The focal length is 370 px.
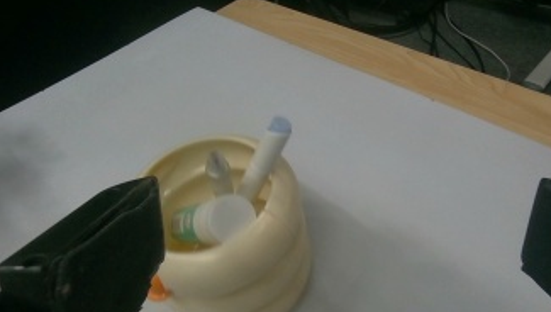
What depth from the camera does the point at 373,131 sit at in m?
0.35

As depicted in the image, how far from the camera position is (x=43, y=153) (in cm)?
40.6

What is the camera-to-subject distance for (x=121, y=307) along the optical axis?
0.07 meters

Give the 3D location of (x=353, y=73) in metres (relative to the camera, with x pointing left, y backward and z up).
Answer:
(-0.089, -0.416, 0.093)

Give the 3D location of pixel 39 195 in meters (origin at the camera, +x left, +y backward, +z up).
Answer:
(0.221, -0.363, -0.038)

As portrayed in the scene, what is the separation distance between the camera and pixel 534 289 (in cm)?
22.7

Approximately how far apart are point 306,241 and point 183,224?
0.247 ft

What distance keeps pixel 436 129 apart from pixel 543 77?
1233 millimetres

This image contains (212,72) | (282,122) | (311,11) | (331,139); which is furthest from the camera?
(311,11)

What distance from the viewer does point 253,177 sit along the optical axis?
0.20 m

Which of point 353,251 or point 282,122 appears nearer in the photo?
point 282,122

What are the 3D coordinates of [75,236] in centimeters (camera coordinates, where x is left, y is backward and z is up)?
(3.3, -6.3, -1.3)

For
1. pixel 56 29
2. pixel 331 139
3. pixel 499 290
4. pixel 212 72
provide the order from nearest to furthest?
1. pixel 499 290
2. pixel 331 139
3. pixel 212 72
4. pixel 56 29

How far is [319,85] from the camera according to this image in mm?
411

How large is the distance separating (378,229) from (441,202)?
0.06 meters

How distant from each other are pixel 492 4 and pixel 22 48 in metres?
1.87

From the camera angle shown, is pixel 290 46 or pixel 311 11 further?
pixel 311 11

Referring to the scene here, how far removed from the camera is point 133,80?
478 millimetres

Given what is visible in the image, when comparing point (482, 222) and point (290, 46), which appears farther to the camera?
point (290, 46)

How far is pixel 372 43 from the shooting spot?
0.49 metres

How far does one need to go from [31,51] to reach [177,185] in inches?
17.32

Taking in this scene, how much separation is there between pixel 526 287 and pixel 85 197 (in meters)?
0.37

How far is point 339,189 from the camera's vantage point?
0.31 meters
